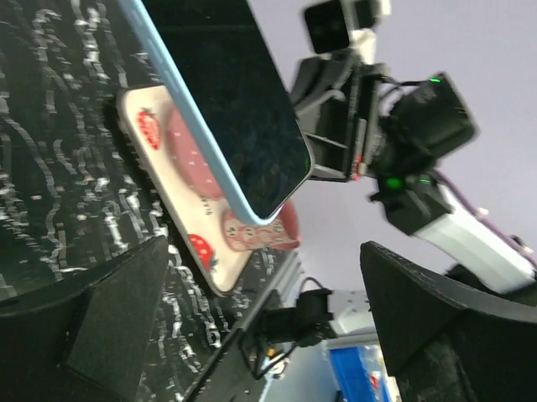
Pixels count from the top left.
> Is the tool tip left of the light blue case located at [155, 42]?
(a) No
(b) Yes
a
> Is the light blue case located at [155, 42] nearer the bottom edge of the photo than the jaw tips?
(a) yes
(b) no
b
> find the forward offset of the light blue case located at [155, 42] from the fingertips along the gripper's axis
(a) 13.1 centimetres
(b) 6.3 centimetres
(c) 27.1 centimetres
b
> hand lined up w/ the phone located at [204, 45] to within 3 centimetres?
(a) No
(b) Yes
a
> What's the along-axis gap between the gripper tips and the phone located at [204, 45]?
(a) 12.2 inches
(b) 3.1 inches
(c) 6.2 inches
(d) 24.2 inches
b
